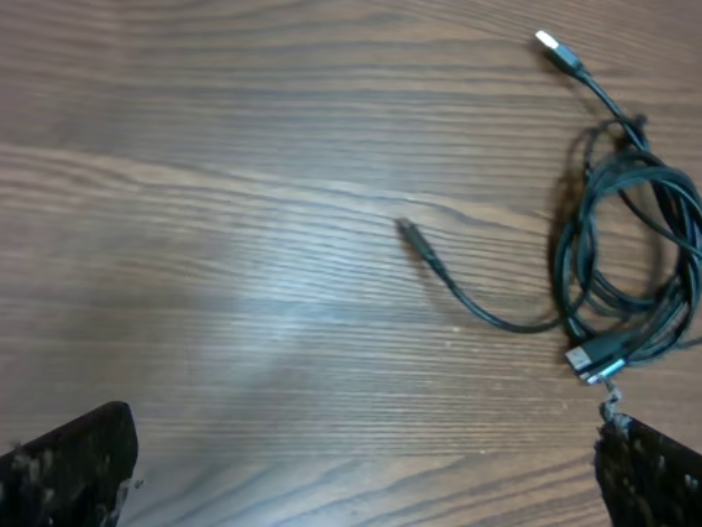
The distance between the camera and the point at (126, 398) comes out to 252 mm.
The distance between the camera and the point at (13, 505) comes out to 66 mm.
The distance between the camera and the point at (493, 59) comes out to 325 mm.
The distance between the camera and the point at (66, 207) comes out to 252 mm.
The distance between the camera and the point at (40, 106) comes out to 253 mm.
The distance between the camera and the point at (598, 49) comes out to 350 mm.
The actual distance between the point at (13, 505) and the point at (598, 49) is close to 416 mm.
